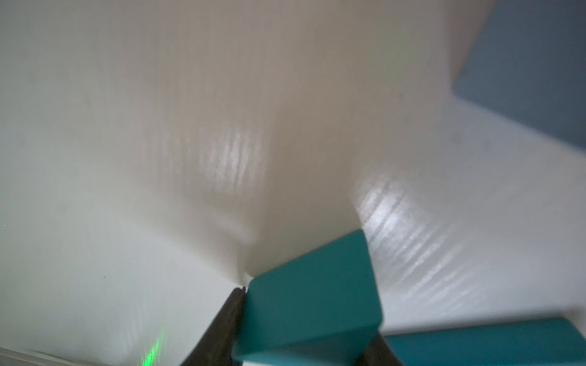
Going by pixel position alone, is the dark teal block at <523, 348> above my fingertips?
No.
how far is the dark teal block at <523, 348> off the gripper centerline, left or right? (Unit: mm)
Close to 89 millimeters right.
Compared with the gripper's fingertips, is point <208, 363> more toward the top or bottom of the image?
Point <208, 363> is closer to the bottom edge than the gripper's fingertips.
